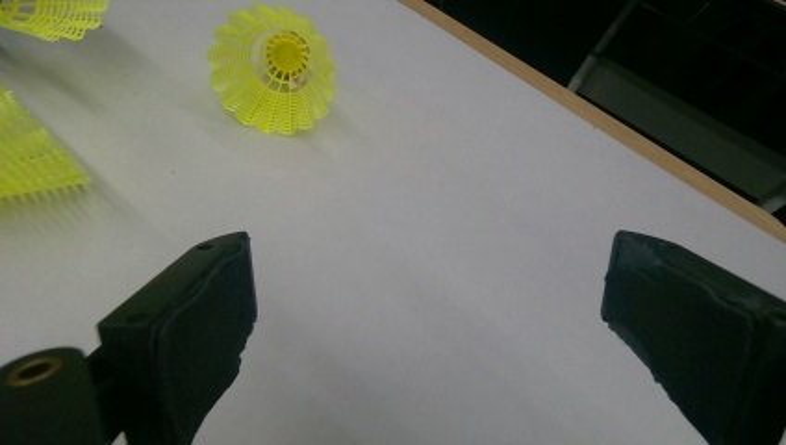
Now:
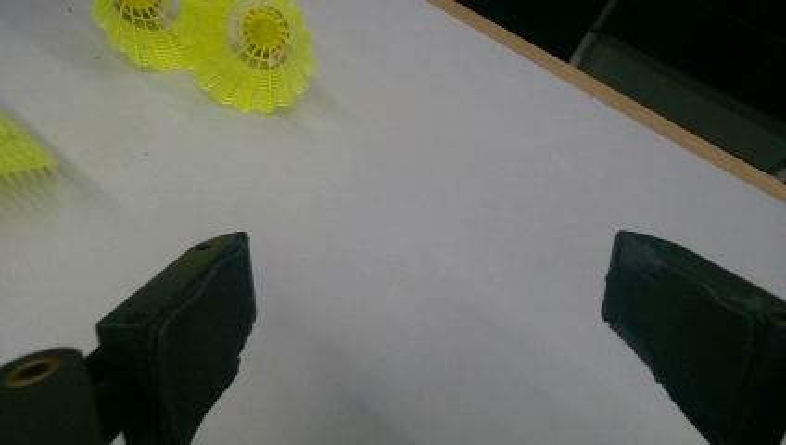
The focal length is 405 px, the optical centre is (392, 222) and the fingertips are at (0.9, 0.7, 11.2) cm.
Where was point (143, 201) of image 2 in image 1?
[170, 218]
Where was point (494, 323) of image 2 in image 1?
[492, 335]
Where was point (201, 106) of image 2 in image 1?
[224, 126]
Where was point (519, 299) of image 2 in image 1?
[518, 311]
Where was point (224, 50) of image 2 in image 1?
[248, 72]
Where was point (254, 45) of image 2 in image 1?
[276, 67]
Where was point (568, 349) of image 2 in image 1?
[562, 358]
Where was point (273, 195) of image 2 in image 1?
[291, 215]
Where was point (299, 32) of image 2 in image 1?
[322, 60]
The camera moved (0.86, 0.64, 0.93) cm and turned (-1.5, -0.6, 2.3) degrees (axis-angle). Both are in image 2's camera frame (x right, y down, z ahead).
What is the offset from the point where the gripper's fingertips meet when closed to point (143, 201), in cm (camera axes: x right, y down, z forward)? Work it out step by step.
Same point in image 1: (170, 218)
Lens distortion: small
With the camera's turn undone = (170, 218) rotated by (1.5, 0.6, -2.3) degrees = (175, 216)
Shift in x = 175 - 143 = 32 px
Pixels from centre = 175 - 392 = -217 px
Depth = (focal length * move right - pixels from centre * move ahead) / shift = (405 * 0.86 - (-217) * 0.93) / 32 = (348.3 - (-201.81)) / 32 = 550.11 / 32 = 17.2 cm
Right of the camera = (x - centre x) * depth / focal length = (143 - 392) * 17.2 / 405 = -10.6 cm
Down from the camera = (y - centre y) * depth / focal length = (201 - 222) * 17.2 / 405 = -0.9 cm
Offset = (right, down, depth) - fingertips = (-10.6, -0.9, 17.2) - (0.9, 0.7, 11.2) = (-11.5, -1.6, 6.0) cm
Between the fingers? no
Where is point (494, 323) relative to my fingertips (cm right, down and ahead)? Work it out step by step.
Same point in image 1: (492, 335)
Lens distortion: small, but the shift is too small to rely on once the turn is undone
Depth by eye ≈ 16.9 cm
Right of the camera = (x - centre x) * depth / focal length = (494 - 392) * 16.9 / 405 = 4.3 cm
Down from the camera = (y - centre y) * depth / focal length = (323 - 222) * 16.9 / 405 = 4.2 cm
Offset = (right, down, depth) - fingertips = (4.3, 4.2, 16.9) - (0.9, 0.7, 11.2) = (3.4, 3.5, 5.7) cm
Between the fingers? no
